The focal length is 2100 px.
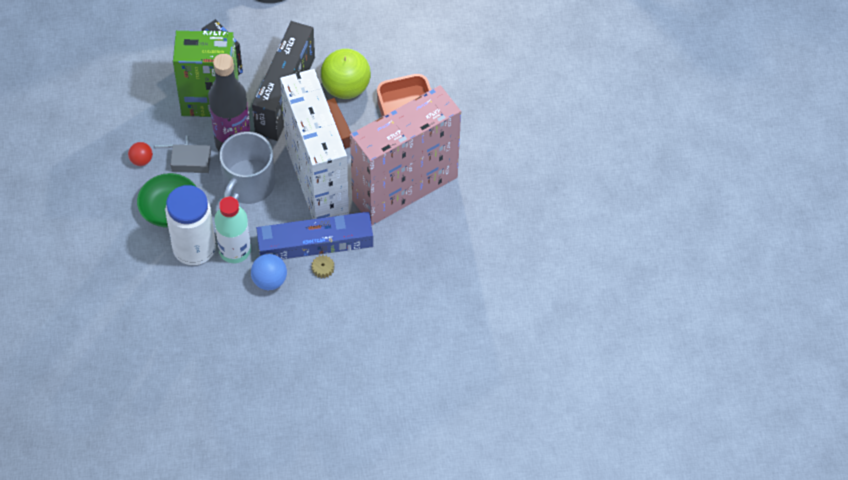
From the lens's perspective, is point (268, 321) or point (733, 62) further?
point (733, 62)

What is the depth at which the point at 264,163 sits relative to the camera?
3.415 m

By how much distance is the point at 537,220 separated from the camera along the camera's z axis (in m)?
3.378

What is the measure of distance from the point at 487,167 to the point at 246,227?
424 mm

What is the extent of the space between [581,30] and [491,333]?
601 millimetres

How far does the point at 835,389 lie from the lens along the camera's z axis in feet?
10.621

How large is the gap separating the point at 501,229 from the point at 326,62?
15.86 inches

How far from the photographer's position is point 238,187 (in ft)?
10.972

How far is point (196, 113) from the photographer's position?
3.456m

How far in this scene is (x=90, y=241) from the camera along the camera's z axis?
3347mm

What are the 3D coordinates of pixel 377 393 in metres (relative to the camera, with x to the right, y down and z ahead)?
(-0.072, 0.236, 3.222)

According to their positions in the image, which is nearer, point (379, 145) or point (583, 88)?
point (379, 145)

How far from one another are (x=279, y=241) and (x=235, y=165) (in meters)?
0.182

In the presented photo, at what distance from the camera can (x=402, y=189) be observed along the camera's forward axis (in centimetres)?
333.1

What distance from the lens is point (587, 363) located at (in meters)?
3.253

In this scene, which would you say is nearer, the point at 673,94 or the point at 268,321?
the point at 268,321

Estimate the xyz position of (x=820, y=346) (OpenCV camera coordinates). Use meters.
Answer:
(0.619, 0.166, 3.273)
